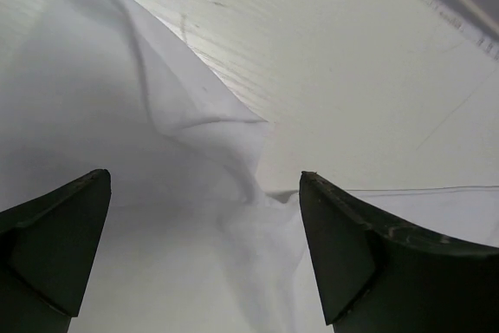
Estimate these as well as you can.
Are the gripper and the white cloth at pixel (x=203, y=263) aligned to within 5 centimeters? No.
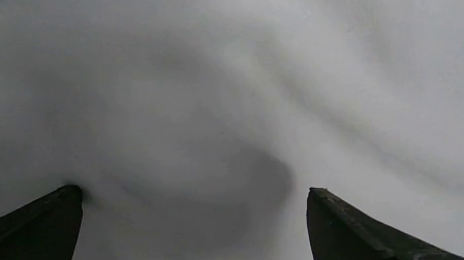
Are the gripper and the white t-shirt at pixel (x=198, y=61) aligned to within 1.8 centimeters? No.
